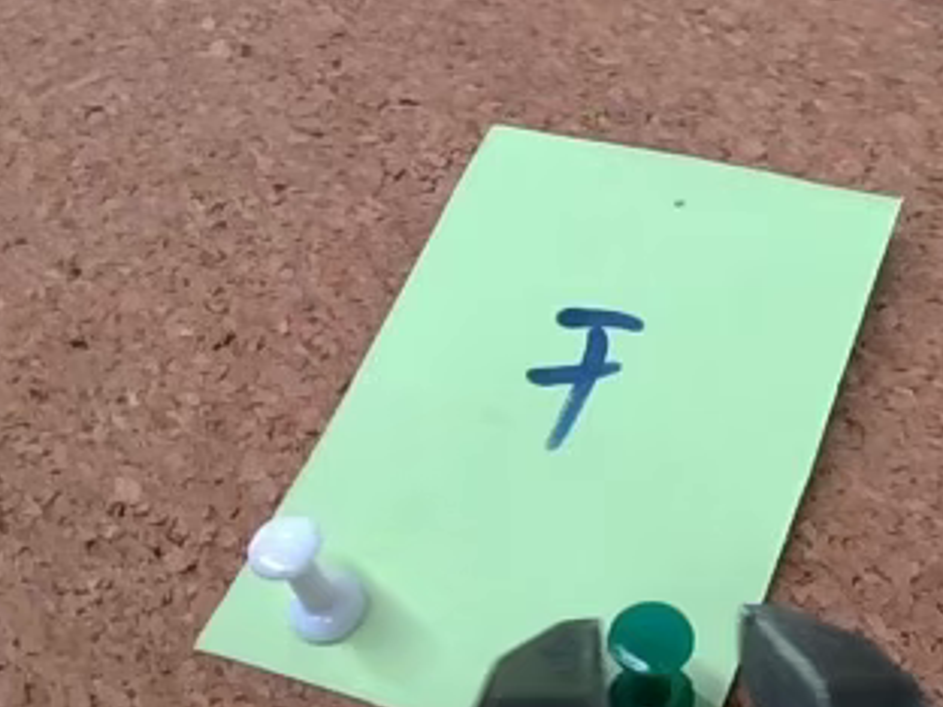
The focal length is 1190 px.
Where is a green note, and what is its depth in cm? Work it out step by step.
Location: (497, 512)
Edge pixels: (366, 362), (792, 508)
Apparent span = sqrt((792 - 366)**2 + (508 - 362)**2) = 450 px
Real span ~ 5.0 cm
Depth = focal length * real span / apparent span = 1190 * 5.0 / 450 = 13.2 cm
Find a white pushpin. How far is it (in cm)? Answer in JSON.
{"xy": [327, 596], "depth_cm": 11.3}
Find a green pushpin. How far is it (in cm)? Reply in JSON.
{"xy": [651, 642], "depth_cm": 9.7}
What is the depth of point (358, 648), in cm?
11.6
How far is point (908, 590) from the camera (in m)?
0.12
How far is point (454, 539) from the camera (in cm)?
12.1
